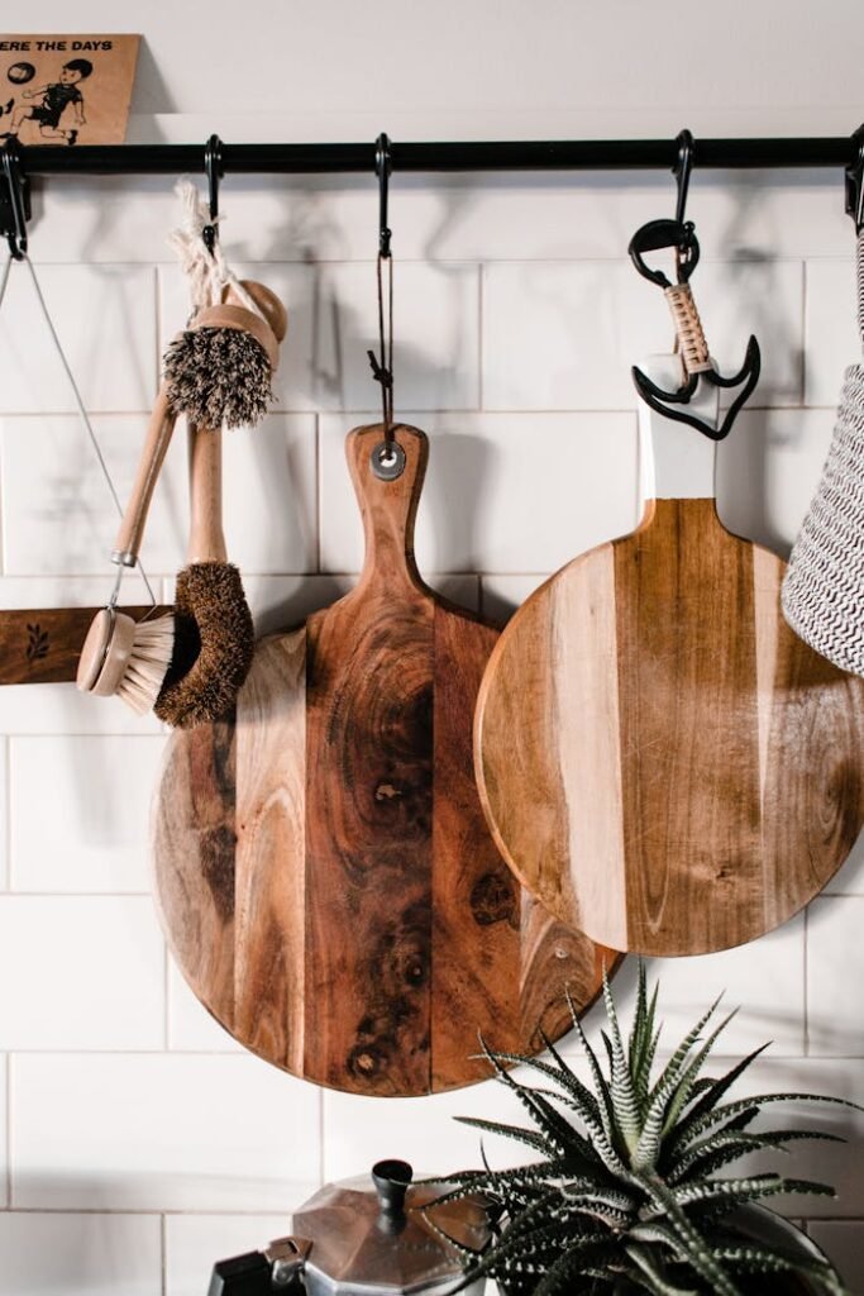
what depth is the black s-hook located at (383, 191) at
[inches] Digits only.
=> 38.2
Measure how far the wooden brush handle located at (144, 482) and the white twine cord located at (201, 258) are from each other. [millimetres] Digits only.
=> 150
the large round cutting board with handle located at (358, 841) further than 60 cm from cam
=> yes
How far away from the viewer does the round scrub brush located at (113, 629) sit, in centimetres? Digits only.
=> 93.1
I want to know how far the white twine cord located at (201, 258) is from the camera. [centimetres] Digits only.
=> 97.3
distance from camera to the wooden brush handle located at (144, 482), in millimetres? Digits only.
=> 965
